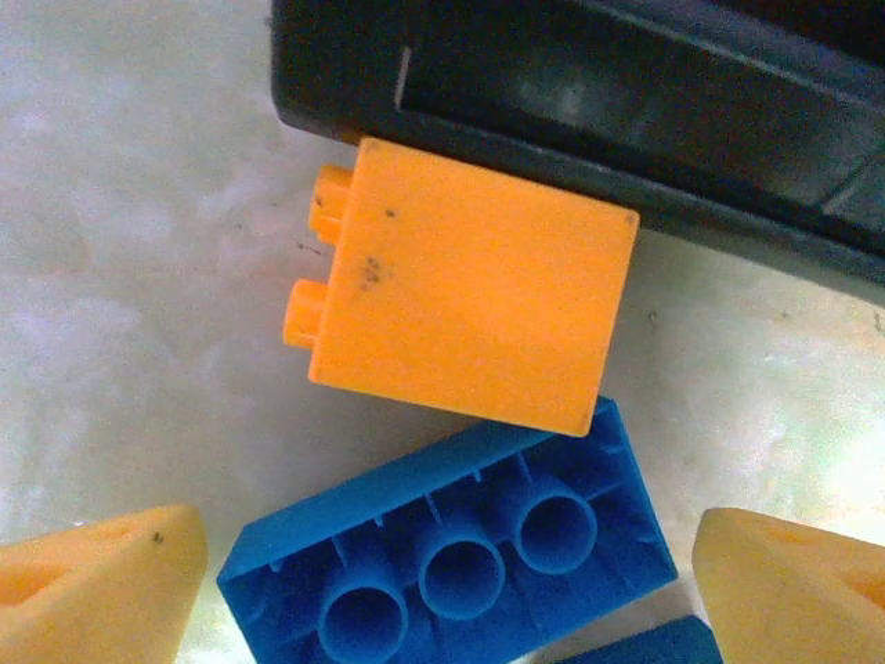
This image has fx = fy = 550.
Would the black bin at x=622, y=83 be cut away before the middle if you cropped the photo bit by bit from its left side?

No.

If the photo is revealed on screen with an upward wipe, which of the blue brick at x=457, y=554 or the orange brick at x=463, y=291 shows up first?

The blue brick.

